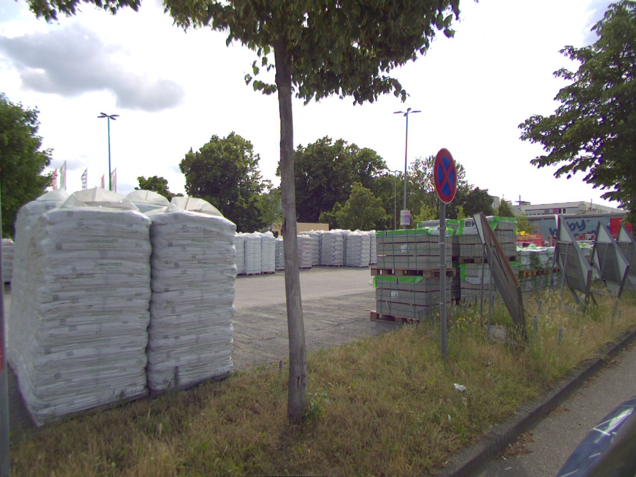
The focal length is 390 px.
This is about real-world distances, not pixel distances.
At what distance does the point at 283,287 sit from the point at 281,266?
25.4 feet

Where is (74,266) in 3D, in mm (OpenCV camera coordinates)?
(-1837, 205, 2858)

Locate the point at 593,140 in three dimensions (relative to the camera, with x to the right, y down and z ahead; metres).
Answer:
(7.56, -2.61, 11.45)

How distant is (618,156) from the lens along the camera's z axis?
35.8 feet

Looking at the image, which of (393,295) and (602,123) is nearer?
(393,295)

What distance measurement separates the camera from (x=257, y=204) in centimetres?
2445

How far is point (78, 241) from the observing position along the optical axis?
9.45ft

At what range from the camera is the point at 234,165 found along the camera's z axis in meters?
66.6

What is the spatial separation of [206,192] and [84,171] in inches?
746

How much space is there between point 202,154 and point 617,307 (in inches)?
2603

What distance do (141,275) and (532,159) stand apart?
12.6 m

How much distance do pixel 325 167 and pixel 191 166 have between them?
25.6 m

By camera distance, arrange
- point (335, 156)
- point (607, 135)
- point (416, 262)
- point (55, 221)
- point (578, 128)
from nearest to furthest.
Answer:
point (55, 221) < point (416, 262) < point (578, 128) < point (607, 135) < point (335, 156)

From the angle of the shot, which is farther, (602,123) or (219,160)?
(219,160)

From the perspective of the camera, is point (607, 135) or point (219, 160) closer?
point (607, 135)

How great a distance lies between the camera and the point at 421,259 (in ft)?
21.4

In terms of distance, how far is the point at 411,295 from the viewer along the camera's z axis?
21.7ft

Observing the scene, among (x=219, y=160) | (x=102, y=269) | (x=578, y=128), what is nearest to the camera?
(x=102, y=269)

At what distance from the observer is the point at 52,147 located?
51.5 feet

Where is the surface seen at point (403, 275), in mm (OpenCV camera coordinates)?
(1423, 589, 6739)

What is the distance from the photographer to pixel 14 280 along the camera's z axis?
6.80ft

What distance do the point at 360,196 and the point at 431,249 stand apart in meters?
23.6

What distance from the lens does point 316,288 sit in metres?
13.1
